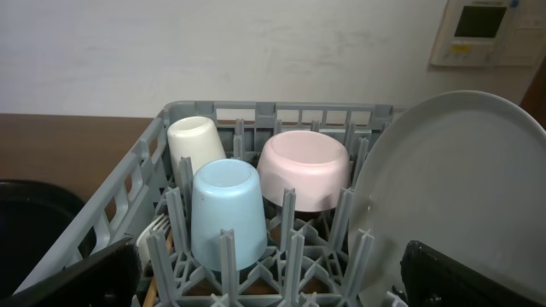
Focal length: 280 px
Straight-line range from the fingertips to the grey plate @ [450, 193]: 6.7 in.
Relative to the gripper, the blue cup is on the left.
The gripper's remaining advance to be level with the blue cup is 4.5 in.
